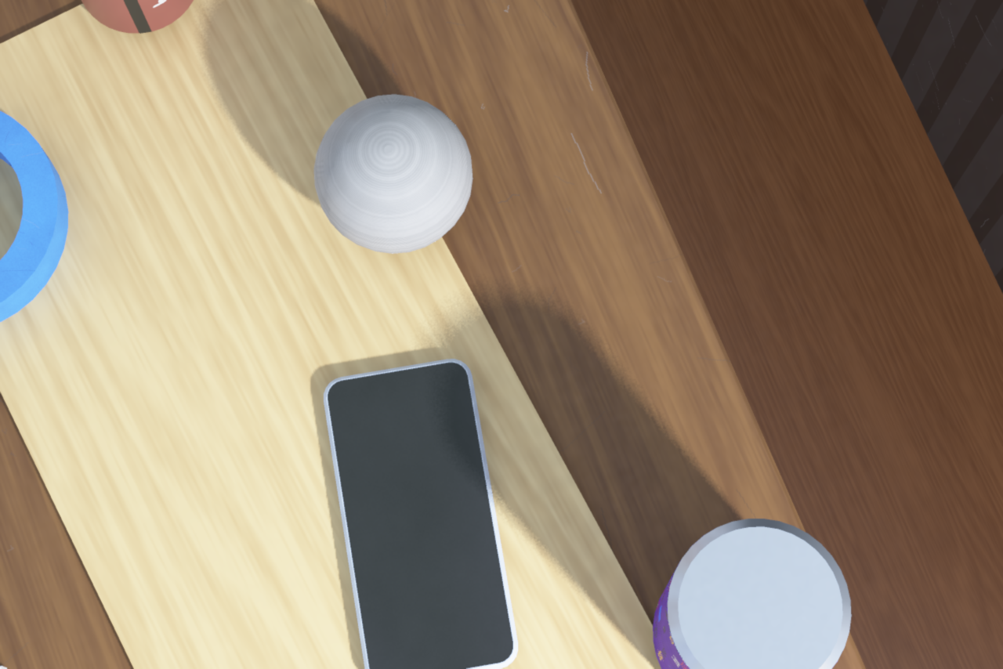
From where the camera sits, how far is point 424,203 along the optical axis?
3.110 ft

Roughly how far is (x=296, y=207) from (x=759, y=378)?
30.44 inches

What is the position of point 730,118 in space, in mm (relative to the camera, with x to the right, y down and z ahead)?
(190, -179, 1767)

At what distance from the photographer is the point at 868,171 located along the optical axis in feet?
5.760

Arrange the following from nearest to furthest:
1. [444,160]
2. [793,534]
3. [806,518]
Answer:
[793,534] < [444,160] < [806,518]

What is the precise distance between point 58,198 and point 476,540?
25.1 cm

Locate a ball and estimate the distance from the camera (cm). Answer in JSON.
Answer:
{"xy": [393, 174], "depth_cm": 94.1}

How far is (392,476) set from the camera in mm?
973

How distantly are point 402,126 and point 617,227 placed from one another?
125 millimetres

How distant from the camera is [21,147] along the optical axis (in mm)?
995

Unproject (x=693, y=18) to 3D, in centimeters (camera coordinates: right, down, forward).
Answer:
(16.1, -26.5, 178.8)

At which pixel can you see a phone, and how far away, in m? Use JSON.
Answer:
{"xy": [420, 519], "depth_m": 0.969}

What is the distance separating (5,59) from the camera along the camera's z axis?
1031mm

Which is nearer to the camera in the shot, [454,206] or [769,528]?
[769,528]

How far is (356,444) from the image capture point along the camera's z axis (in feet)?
3.206

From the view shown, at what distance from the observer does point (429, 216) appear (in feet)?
3.127

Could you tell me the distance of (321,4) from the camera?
1039mm

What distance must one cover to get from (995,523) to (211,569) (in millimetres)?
886

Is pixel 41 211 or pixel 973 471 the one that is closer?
pixel 41 211
